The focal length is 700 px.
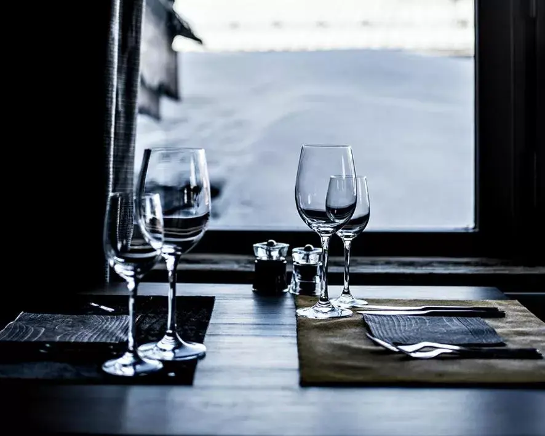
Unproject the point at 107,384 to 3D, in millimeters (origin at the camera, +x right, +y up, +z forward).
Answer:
(-177, -179, 757)

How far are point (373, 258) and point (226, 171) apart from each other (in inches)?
19.9

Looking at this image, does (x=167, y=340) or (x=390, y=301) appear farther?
(x=390, y=301)

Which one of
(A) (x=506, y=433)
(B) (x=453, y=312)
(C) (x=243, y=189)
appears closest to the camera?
(A) (x=506, y=433)

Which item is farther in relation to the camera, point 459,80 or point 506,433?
point 459,80

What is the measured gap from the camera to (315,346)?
894mm

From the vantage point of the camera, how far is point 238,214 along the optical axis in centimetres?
209

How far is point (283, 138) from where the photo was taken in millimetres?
2062

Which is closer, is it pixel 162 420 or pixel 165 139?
pixel 162 420

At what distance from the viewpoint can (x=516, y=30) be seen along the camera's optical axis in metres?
1.90

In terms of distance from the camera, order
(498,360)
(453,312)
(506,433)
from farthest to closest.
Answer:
(453,312)
(498,360)
(506,433)

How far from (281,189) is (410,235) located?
0.40 m

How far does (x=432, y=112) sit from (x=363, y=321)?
1.15m

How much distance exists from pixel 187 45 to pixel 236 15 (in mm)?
167

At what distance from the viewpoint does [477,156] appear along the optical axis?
1.95 meters

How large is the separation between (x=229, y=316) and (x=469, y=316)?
367 mm

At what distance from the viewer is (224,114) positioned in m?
2.07

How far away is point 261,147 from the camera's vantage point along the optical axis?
2.08 meters

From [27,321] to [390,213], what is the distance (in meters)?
1.26

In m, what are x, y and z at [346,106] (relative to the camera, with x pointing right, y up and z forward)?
(0.22, 0.32, 2.05)

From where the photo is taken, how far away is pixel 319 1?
6.61 ft

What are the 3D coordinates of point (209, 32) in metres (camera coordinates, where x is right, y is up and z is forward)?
(-0.18, 0.54, 2.04)

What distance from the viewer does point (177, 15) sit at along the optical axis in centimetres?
203
